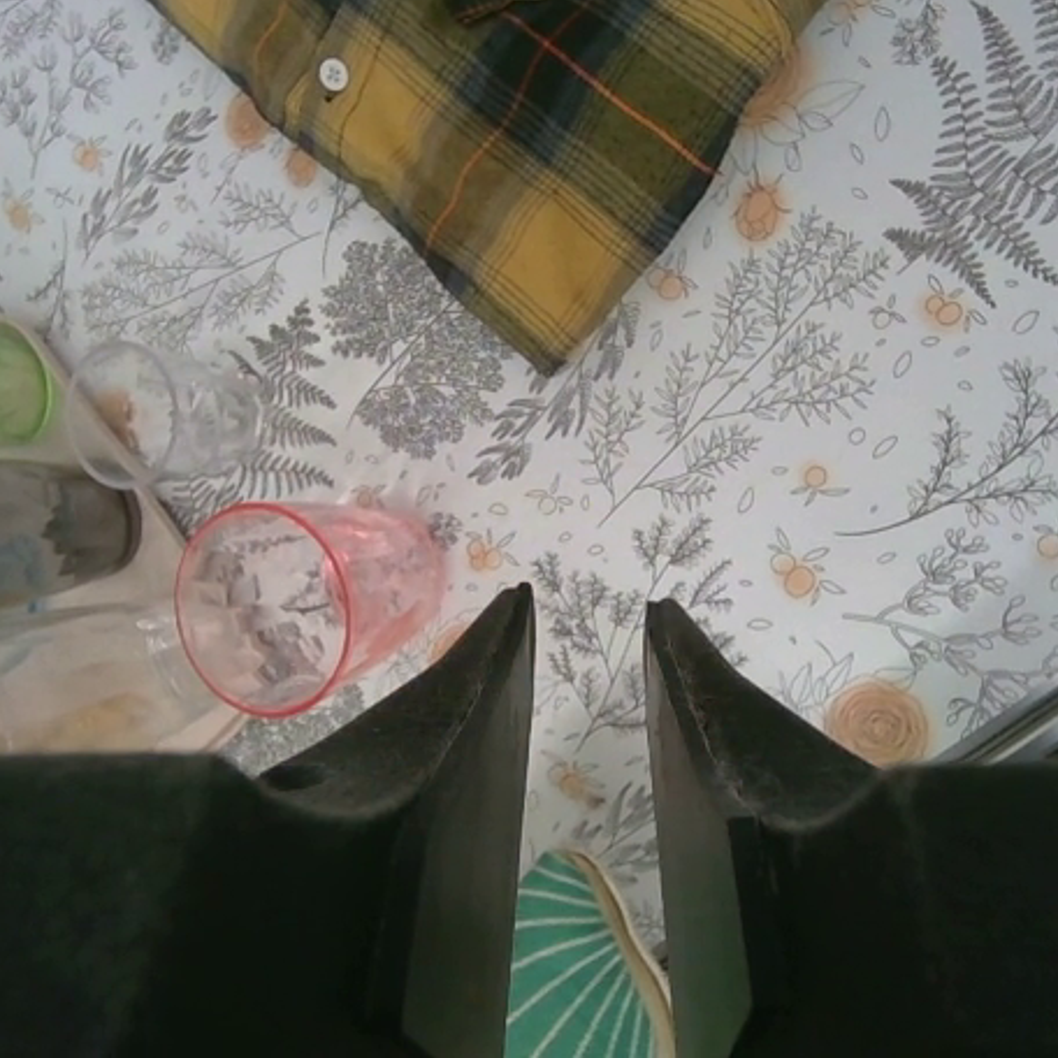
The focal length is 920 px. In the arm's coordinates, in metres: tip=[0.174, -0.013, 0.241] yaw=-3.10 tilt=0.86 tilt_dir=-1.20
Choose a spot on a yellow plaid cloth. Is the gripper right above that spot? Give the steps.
Yellow plaid cloth: at (534, 117)
Where the gripper would land: (801, 507)
Gap right in the picture ≈ -0.102 m
Gap up in the picture ≈ 0.154 m
Picture right, in the arm's axes = (cos(yaw), sin(yaw)) = (cos(-3.10), sin(-3.10)) = (-0.999, -0.042)
Picture up, in the arm's axes = (-sin(yaw), cos(yaw)) = (0.042, -0.999)
Move = gap right * picture right + gap up * picture up = -0.102 * (-0.999, -0.042) + 0.154 * (0.042, -0.999) = (0.108, -0.150) m
New position = tip + move = (0.174, -0.013) + (0.108, -0.150) = (0.282, -0.163) m
Length of the move = sqrt(0.108^2 + (-0.150)^2) = 0.185 m
Lined up (within 0.02 m)? 0.185 >= 0.02, so no
